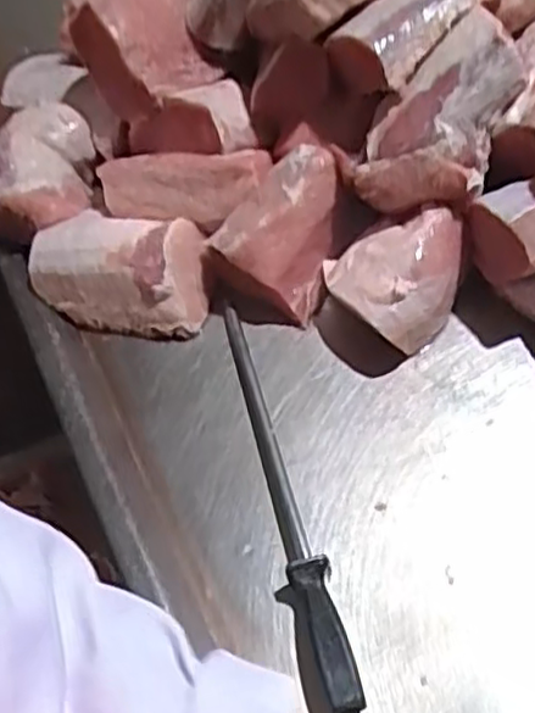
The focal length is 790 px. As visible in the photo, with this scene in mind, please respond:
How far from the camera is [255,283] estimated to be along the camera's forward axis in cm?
76.8

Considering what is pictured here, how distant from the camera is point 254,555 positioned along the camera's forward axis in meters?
0.649

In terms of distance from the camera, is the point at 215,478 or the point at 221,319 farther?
the point at 221,319

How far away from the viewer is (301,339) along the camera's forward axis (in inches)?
30.19

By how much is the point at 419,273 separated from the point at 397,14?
0.250 m

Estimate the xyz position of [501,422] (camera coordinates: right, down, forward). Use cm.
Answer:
(21.1, 5.8, 69.7)

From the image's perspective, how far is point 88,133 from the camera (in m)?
0.889

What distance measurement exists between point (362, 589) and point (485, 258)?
333 millimetres

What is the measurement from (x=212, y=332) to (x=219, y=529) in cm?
20.7

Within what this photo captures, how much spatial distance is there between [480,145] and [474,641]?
0.444 metres

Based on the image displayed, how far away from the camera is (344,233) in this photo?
791 mm

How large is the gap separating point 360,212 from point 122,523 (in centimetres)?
36.6

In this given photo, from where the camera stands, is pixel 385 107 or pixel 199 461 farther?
pixel 385 107

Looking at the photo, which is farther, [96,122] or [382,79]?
[96,122]

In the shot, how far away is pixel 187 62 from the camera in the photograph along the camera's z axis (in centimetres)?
86.6

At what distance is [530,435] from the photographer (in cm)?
68.2

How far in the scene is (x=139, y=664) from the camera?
1.051 ft

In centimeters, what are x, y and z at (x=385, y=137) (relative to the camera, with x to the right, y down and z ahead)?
(11.1, -19.8, 76.6)

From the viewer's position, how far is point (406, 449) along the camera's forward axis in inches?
27.13

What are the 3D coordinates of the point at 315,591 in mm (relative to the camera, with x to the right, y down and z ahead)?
(35, 181, 589)

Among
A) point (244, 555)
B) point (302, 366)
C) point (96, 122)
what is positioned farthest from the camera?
point (96, 122)

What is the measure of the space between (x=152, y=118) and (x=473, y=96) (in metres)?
0.318

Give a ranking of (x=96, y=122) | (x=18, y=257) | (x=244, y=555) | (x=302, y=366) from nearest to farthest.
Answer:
(x=244, y=555)
(x=302, y=366)
(x=18, y=257)
(x=96, y=122)
